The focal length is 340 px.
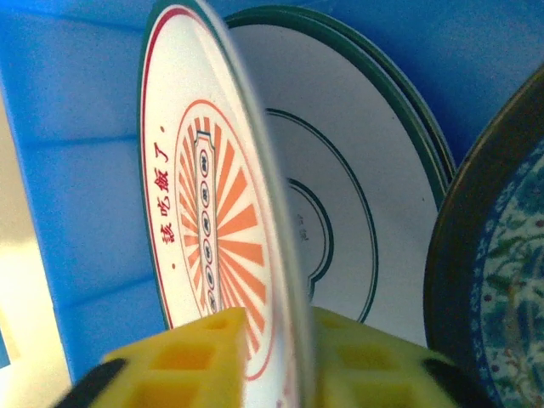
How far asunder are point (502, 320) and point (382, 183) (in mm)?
48

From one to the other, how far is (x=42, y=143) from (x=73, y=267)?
0.071 metres

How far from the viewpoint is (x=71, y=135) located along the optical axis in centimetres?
17.5

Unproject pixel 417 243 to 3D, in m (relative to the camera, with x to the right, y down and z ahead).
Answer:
(0.045, 0.012, 0.100)

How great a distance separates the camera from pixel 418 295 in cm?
10.4

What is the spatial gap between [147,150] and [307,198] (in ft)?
0.336

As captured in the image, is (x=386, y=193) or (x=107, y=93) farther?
(x=107, y=93)

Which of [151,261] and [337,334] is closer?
[337,334]

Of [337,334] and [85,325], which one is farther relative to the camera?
[85,325]

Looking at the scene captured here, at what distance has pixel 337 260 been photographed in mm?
131

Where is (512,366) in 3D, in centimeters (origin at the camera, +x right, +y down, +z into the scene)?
(5.9, 3.9, 8.0)

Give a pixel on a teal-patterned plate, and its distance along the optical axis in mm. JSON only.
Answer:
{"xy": [501, 280], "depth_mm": 80}

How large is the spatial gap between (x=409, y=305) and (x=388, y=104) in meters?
0.064

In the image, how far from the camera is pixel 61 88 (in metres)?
0.166

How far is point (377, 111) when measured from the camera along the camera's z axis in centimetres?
9.8

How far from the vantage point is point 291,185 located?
0.137 meters

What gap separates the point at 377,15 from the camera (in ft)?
0.360

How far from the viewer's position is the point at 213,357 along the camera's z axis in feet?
0.214
